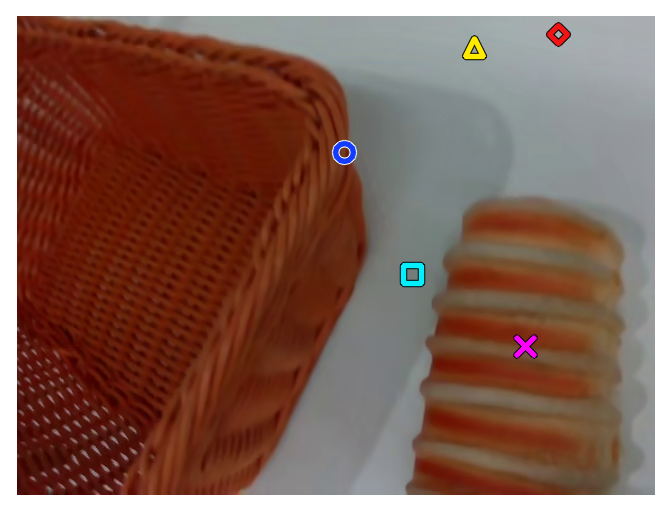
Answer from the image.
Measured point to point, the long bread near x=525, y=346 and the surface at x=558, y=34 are 0.150 meters apart.
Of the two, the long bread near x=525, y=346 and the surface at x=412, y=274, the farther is the surface at x=412, y=274.
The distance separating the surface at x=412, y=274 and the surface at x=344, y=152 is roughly 0.089 meters.
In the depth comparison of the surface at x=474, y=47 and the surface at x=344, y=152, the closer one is the surface at x=344, y=152.
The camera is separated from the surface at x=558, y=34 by 0.267 meters.
